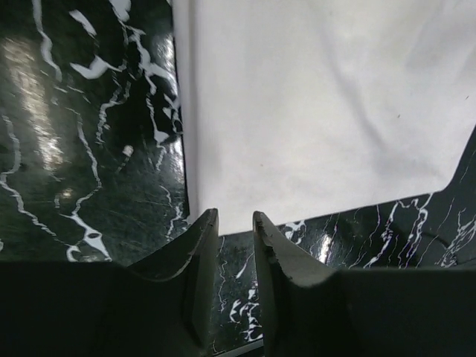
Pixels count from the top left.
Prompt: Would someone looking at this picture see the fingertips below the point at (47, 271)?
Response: no

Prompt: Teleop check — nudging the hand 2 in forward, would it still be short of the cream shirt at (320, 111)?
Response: yes

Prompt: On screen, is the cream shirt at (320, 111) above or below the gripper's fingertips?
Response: above

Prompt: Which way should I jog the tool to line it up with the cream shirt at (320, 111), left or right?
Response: right

